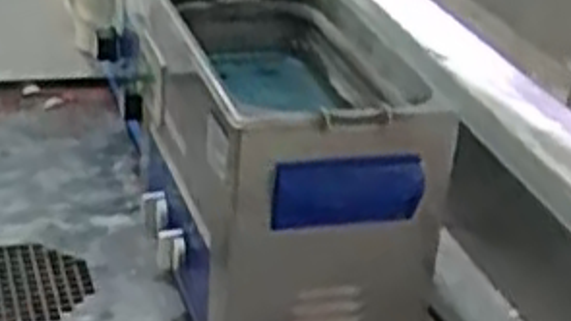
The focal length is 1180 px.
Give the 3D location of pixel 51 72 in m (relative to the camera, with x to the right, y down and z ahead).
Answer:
(-0.251, -0.095, 1.254)

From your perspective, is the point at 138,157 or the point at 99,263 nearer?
the point at 99,263

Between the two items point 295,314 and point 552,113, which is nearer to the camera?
point 295,314

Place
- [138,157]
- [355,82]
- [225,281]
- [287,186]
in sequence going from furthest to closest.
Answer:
[138,157]
[355,82]
[225,281]
[287,186]

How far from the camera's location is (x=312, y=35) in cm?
97.2

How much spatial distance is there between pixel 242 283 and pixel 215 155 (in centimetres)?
9.9

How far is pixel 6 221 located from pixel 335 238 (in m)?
0.331

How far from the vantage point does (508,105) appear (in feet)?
3.499

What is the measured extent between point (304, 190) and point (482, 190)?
0.335 meters

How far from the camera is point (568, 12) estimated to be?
1.012 metres

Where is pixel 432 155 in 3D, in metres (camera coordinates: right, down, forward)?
(0.100, -0.003, 0.809)

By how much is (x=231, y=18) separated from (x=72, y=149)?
236mm

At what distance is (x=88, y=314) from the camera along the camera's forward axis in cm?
90.4

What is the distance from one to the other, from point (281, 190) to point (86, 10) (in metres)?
0.569

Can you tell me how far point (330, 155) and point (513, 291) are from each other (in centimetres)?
35.1

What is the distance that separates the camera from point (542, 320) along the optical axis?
1.047 m

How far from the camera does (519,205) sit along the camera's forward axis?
1059 mm

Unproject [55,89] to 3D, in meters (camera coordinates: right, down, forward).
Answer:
(-0.229, -0.070, 1.161)

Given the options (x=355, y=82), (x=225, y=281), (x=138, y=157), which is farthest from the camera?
(x=138, y=157)

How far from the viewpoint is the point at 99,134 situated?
1.122m

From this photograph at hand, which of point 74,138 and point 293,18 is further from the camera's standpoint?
point 74,138

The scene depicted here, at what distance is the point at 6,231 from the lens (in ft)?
3.316

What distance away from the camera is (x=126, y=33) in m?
1.120
